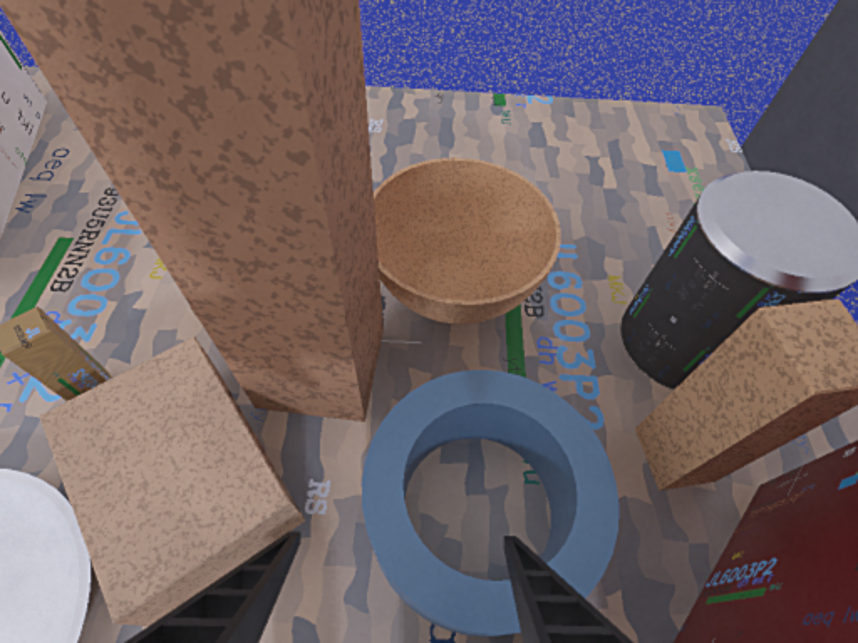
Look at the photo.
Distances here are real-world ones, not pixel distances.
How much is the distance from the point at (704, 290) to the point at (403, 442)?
158 millimetres
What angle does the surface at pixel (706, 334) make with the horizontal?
90 deg
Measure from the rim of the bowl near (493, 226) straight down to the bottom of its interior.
57 millimetres
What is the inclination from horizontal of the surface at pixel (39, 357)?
90 deg
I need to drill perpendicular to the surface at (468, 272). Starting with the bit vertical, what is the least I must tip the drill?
0 deg
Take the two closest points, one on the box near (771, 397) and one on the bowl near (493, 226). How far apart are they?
84 millimetres
